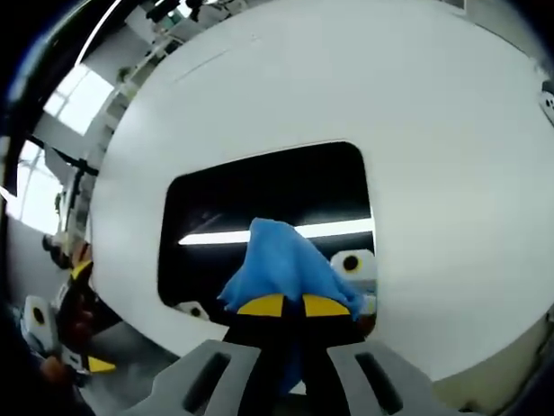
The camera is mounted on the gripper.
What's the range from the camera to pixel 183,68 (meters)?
Approx. 0.418 meters
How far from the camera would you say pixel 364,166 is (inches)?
Approx. 5.3 inches
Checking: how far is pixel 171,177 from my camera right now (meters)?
Approx. 0.234 meters
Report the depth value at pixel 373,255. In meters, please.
Approx. 0.116 meters
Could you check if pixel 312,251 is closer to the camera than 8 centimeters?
No
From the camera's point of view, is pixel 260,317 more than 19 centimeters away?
No
